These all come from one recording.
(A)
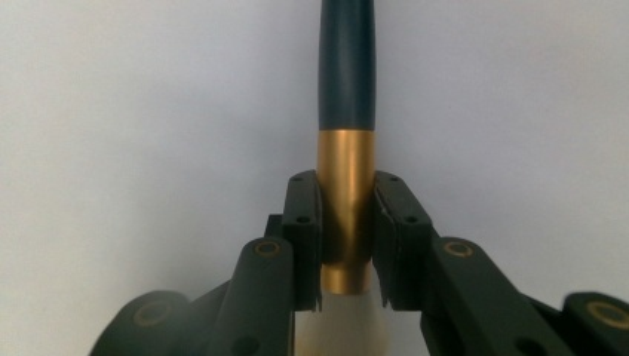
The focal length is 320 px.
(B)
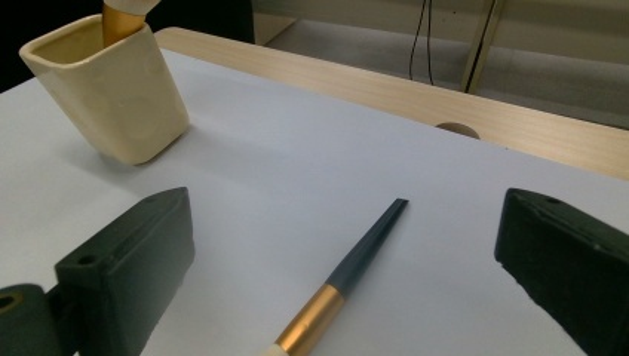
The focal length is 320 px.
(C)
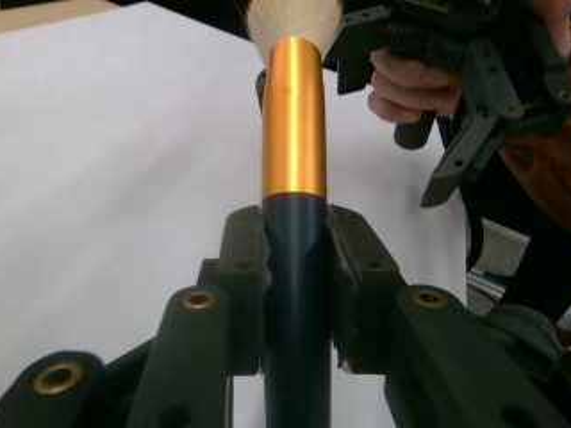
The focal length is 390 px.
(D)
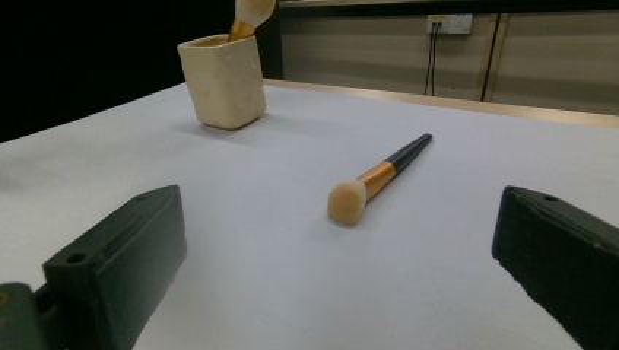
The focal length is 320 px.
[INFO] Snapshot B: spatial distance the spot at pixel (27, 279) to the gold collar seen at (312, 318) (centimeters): 21.7
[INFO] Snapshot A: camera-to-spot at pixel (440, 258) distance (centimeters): 6.2
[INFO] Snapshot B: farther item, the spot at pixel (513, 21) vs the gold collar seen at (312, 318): spot at pixel (513, 21)
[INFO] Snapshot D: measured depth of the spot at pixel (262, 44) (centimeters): 131.0
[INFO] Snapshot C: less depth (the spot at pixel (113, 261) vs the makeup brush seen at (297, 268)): makeup brush seen at (297, 268)
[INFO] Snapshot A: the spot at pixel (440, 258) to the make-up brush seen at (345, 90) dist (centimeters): 4.4
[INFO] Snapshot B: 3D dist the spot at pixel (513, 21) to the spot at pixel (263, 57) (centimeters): 110.1
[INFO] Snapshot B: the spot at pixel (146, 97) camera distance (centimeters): 27.8
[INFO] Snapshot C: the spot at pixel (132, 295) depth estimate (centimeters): 20.5
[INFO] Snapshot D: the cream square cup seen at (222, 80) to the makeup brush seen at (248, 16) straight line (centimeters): 8.4
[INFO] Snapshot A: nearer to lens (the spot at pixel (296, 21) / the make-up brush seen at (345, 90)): make-up brush seen at (345, 90)
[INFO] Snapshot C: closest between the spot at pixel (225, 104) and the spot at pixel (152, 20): spot at pixel (225, 104)
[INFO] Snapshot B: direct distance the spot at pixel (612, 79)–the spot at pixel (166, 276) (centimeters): 170.9
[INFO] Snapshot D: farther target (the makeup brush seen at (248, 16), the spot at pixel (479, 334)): makeup brush seen at (248, 16)
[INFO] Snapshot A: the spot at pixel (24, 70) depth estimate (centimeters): 12.3
